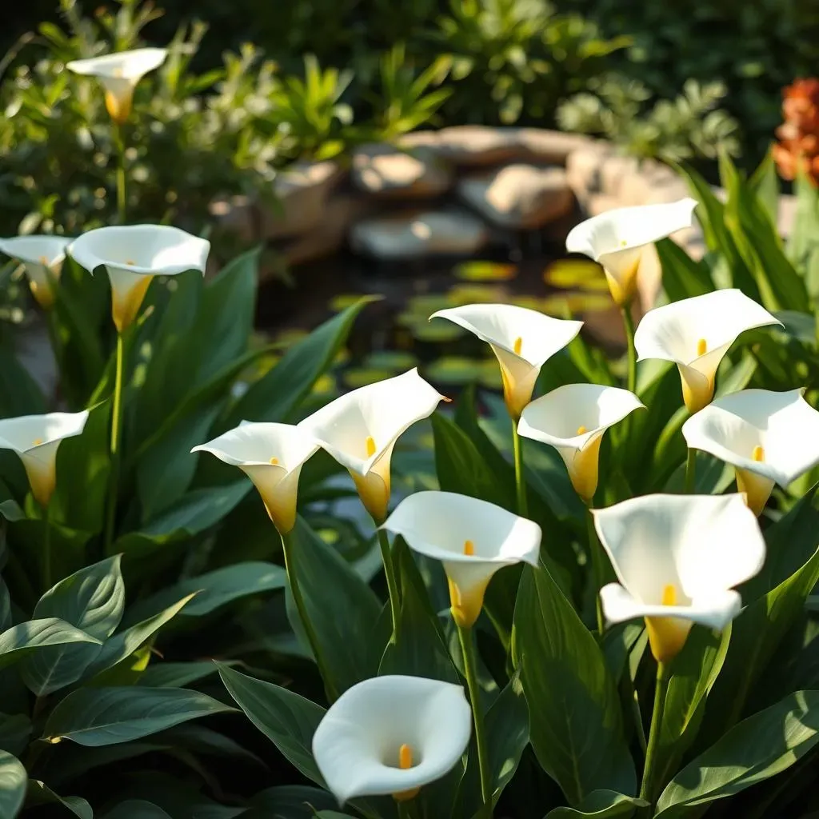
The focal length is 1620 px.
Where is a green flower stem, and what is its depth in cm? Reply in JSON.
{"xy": [114, 441], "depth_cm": 173.1}
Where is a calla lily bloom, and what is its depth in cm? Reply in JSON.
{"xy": [677, 564], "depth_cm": 136.3}
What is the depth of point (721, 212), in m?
2.097
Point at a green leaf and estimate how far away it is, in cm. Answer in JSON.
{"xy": [568, 693], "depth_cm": 152.9}
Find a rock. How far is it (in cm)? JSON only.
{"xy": [497, 145], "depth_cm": 349.9}
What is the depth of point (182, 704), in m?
1.549
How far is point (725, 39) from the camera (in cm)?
365.2
